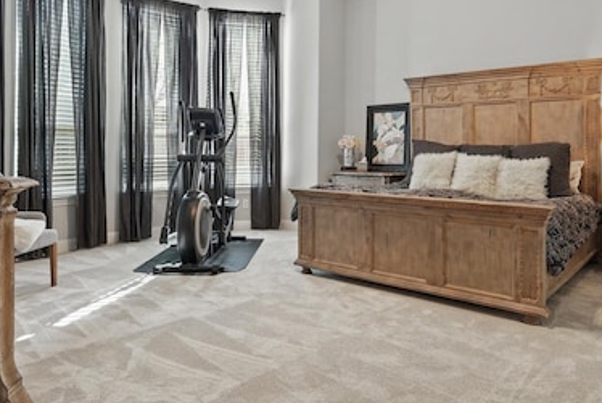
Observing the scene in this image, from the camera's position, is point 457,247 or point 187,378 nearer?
point 187,378

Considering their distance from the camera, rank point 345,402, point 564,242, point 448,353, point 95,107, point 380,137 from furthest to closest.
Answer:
point 380,137 > point 95,107 > point 564,242 > point 448,353 > point 345,402

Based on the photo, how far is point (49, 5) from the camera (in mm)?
4868

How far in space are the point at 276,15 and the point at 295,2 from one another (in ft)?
1.05

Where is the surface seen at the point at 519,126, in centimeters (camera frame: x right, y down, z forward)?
(235, -81, 514)

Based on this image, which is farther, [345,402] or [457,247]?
[457,247]

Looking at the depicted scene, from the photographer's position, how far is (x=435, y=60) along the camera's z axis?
5.85 m

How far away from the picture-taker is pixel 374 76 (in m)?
6.42

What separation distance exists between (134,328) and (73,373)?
62 centimetres

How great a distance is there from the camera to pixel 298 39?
6565 mm

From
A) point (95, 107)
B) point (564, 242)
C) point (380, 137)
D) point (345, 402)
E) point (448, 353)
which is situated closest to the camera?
point (345, 402)

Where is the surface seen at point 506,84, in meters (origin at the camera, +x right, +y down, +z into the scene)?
(2.26, -1.29, 5.20)

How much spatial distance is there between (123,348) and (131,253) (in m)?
2.61

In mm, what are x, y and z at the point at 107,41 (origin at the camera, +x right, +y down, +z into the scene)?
(-2267, -1884, 5603)

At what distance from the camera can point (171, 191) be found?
522 cm

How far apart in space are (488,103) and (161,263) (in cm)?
385

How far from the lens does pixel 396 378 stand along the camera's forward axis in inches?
95.0

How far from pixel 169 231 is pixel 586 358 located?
166 inches

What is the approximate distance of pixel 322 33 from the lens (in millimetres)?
6344

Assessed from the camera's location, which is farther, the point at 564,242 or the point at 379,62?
the point at 379,62

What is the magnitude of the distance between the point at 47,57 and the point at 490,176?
4.50 meters

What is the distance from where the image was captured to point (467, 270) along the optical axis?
3376 mm

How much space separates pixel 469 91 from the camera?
5472 mm
